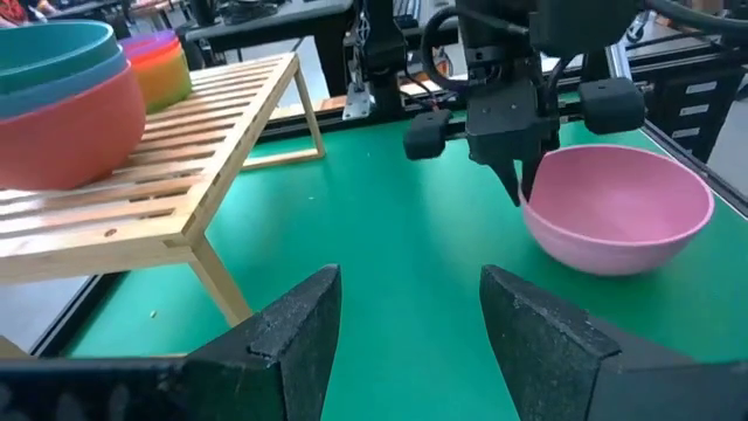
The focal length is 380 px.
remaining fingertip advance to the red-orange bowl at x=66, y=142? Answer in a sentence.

Looking down the gripper's axis, the fingertips are behind the red-orange bowl at x=66, y=142 by 0.17 metres.

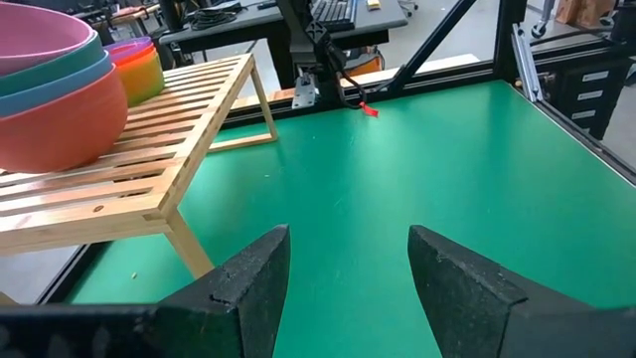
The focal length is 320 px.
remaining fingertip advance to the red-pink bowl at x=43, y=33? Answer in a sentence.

Looking down the gripper's axis, the fingertips are behind the red-pink bowl at x=43, y=33 by 0.25 metres.

